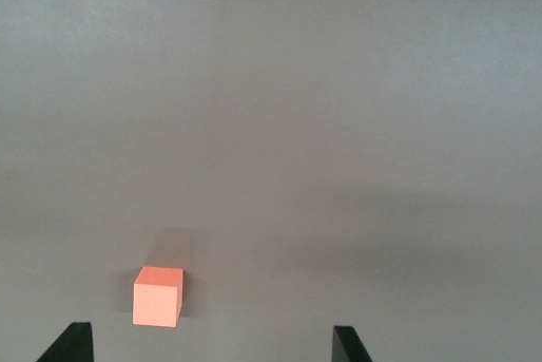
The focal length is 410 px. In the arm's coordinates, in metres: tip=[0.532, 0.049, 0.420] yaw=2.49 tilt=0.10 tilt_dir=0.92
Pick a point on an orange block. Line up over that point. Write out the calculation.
Orange block: at (157, 288)
Going straight down, the gripper lands at: (232, 161)
Error right in the image ≈ -0.105 m
Error up in the image ≈ -0.168 m
Image right, in the arm's axes = (cos(yaw), sin(yaw)) = (cos(2.49), sin(2.49)) = (-0.795, 0.606)
Image up, in the arm's axes = (-sin(yaw), cos(yaw)) = (-0.606, -0.795)
Move = error right × image right + error up × image up = -0.105 × (-0.795, 0.606) + (-0.168) × (-0.606, -0.795) = (0.185, 0.070) m
New position = tip + move = (0.532, 0.049) + (0.185, 0.070) = (0.717, 0.119) m
Length of the move = √(0.185² + 0.070²) = 0.198 m
Already lined up (within 0.02 m)? 0.198 ≥ 0.02, so no
